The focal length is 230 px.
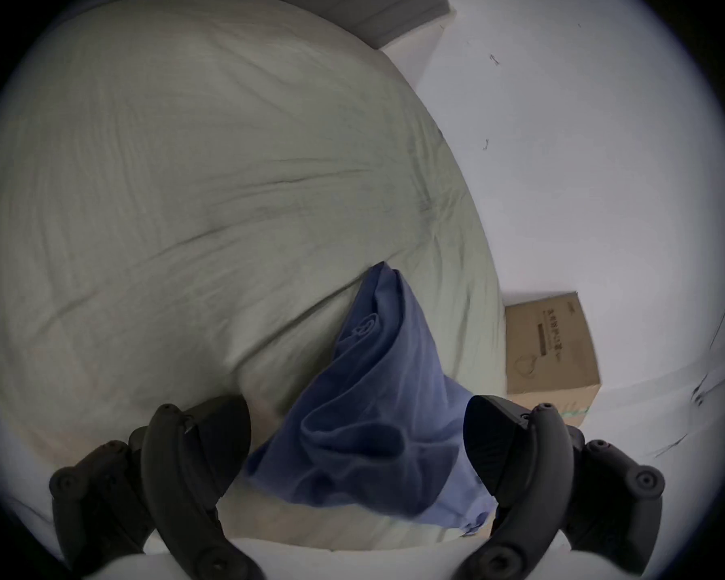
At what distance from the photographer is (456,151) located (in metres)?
0.849

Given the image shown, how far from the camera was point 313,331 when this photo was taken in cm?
11.4

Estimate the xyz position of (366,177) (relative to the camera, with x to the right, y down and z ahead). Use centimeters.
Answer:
(0.4, -10.2, 19.2)

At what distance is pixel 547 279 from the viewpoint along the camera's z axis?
3.380 ft

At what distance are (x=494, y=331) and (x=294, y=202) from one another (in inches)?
28.58

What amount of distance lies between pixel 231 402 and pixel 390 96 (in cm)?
53.8

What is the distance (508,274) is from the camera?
112.5cm

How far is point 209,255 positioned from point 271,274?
30mm

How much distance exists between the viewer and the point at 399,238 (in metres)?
0.215

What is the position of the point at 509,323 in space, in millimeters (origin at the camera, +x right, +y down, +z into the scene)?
(847, 188, 1146)

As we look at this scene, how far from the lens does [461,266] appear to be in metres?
0.403

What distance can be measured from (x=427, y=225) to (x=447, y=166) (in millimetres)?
429

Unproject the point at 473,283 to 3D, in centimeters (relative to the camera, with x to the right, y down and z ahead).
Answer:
(24.2, -1.6, 46.6)

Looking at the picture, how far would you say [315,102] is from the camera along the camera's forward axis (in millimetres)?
159

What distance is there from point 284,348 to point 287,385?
18 mm

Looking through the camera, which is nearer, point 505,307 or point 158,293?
point 158,293

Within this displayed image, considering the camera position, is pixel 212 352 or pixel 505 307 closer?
pixel 212 352

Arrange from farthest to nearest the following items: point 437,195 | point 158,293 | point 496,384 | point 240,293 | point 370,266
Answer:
point 496,384, point 437,195, point 370,266, point 240,293, point 158,293

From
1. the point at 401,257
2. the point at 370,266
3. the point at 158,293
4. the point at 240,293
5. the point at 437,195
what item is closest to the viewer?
the point at 158,293

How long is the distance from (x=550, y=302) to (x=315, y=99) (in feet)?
4.857

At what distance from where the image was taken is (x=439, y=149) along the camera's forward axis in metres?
0.585

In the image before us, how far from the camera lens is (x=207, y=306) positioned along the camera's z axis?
74 mm

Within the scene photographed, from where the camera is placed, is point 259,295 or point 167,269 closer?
point 167,269
